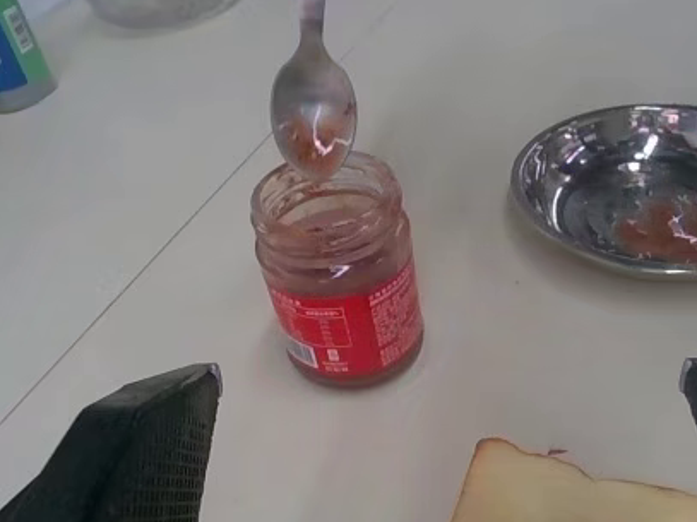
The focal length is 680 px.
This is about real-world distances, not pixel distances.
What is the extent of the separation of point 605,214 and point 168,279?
21.8 centimetres

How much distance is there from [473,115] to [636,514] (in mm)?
292

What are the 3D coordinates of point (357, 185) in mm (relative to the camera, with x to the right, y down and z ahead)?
(3, -26, 244)

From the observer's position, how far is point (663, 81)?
42.8 centimetres

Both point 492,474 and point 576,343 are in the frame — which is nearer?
point 492,474

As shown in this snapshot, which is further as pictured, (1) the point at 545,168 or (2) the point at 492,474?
(1) the point at 545,168

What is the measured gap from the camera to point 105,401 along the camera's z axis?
0.262 ft

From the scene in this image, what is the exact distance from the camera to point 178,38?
2.100ft

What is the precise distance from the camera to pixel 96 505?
62 mm

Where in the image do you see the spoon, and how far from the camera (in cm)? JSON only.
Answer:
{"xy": [310, 100], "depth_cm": 21.4}

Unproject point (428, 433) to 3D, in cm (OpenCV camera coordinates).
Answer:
(2.9, 6.4, 24.3)

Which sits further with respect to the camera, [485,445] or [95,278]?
[95,278]

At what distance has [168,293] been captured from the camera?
0.336m

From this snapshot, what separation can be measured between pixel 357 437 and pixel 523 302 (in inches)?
3.83

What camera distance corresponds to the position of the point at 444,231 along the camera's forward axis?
33.9 centimetres

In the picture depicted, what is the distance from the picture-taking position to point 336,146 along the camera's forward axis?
0.726ft

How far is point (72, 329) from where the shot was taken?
0.327 m

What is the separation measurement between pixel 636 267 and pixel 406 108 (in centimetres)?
22.3
